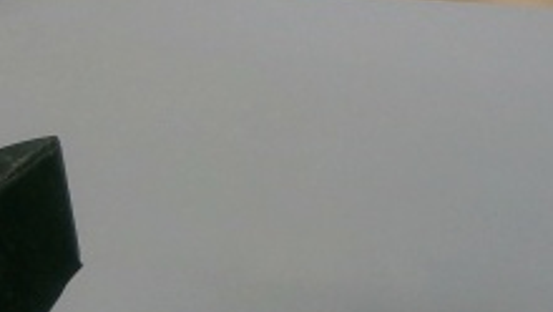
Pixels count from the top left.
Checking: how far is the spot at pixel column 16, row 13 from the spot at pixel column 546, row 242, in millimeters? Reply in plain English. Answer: My estimate is 421 mm.
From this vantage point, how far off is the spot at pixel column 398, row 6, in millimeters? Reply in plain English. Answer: About 407 mm from the camera.
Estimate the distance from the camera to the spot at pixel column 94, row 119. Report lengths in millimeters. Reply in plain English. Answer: About 314 mm.
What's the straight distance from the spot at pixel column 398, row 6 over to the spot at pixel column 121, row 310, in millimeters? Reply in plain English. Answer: Looks like 303 mm.
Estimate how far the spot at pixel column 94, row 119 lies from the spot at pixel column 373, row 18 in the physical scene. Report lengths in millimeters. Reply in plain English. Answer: About 204 mm, straight-line.
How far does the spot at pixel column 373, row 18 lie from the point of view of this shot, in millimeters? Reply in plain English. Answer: Its depth is about 391 mm.
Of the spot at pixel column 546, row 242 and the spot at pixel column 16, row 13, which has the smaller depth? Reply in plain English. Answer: The spot at pixel column 546, row 242 sits closer.
